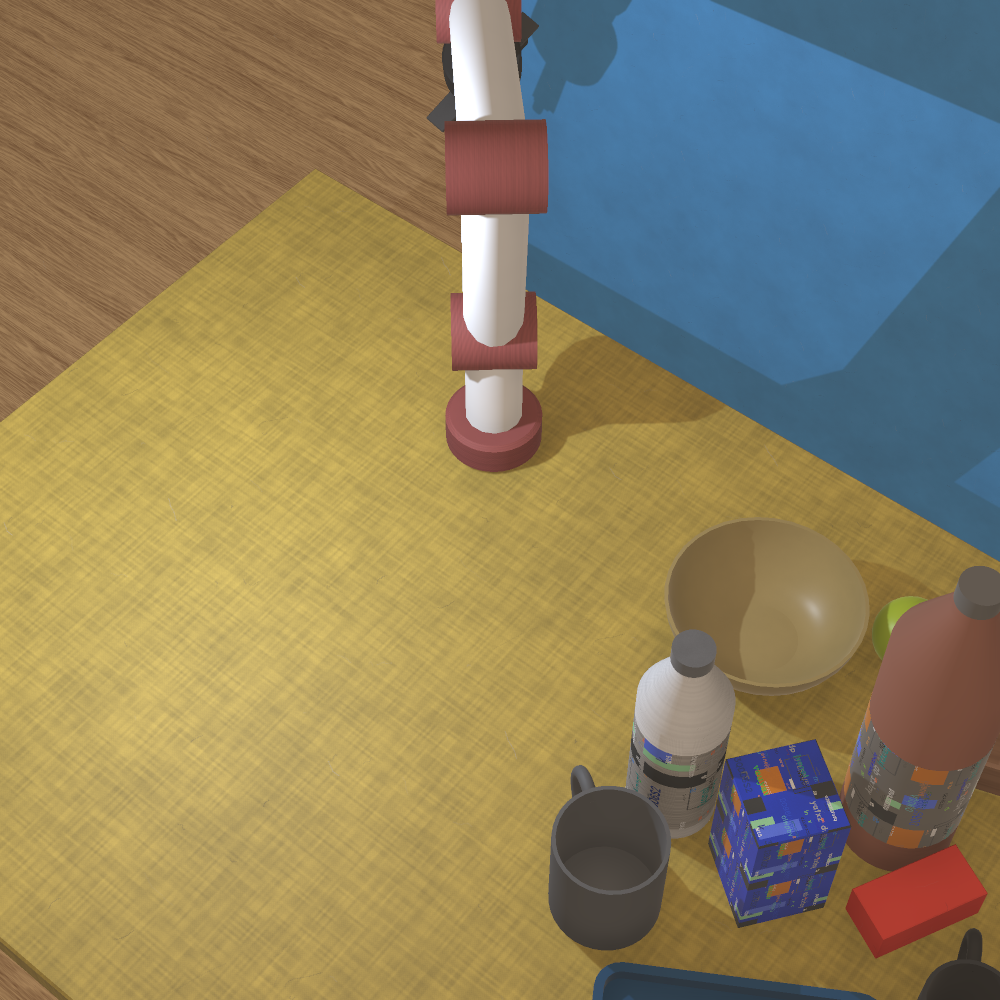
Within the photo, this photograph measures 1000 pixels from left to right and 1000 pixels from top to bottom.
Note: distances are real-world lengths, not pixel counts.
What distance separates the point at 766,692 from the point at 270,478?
18.48 inches

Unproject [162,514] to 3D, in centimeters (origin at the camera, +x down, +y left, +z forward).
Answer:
(1.2, 28.6, 153.8)

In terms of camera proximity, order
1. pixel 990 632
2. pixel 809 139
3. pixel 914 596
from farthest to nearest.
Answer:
pixel 809 139 > pixel 914 596 > pixel 990 632

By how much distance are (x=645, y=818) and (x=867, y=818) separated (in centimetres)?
16.2

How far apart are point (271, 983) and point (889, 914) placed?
441 mm

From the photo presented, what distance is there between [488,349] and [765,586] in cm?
29.8

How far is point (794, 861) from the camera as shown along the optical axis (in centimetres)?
124.3

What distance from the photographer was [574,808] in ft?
4.205

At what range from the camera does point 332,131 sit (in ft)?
8.966

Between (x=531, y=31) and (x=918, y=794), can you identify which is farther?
(x=531, y=31)

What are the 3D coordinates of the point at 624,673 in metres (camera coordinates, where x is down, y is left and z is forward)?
(0.138, -0.099, 1.444)

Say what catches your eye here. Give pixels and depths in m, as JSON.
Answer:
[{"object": "mug", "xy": [964, 975], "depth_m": 1.233}, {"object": "box", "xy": [777, 832], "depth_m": 1.217}]

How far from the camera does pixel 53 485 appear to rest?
1.557 metres

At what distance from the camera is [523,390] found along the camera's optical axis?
5.171 feet

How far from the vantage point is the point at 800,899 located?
4.265 ft

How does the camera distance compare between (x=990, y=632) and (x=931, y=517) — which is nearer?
(x=990, y=632)

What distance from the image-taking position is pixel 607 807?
4.261 ft

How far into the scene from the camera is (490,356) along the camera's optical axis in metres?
1.458
